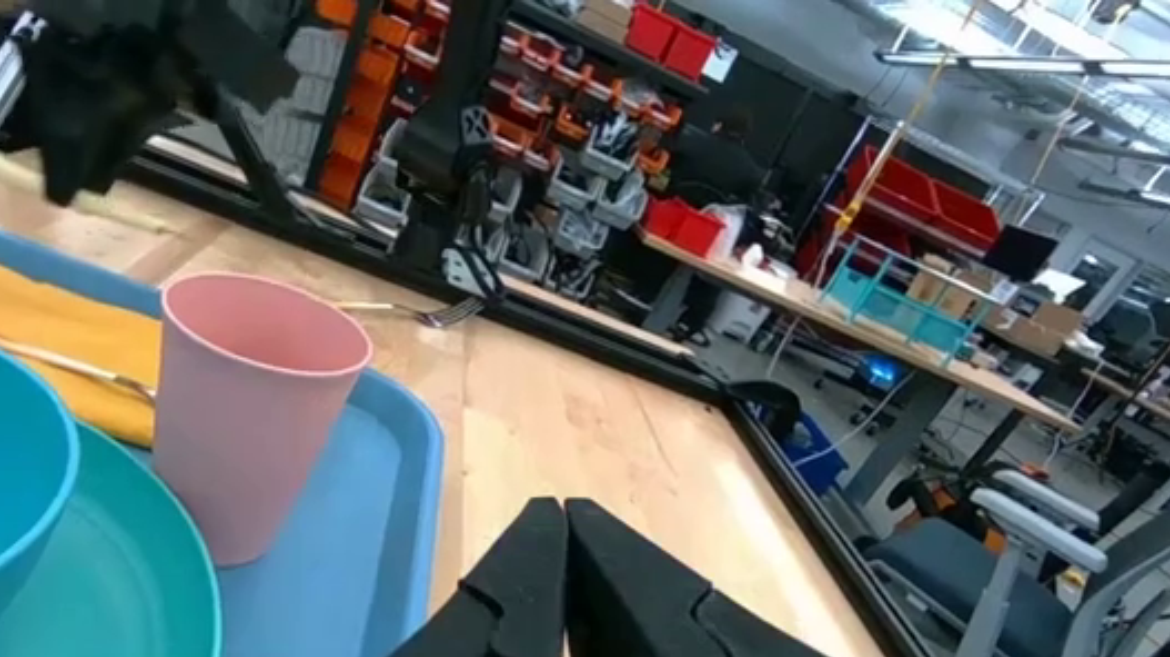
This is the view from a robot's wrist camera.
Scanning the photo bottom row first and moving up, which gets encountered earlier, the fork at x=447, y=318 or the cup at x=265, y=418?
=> the cup
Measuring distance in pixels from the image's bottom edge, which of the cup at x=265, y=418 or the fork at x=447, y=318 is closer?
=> the cup
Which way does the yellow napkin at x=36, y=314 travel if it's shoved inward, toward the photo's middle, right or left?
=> right
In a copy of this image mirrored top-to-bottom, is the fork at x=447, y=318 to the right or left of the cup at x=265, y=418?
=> right
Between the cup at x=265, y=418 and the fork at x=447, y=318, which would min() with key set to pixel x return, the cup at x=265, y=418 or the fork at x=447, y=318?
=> the cup
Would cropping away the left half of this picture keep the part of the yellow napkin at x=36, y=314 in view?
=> no
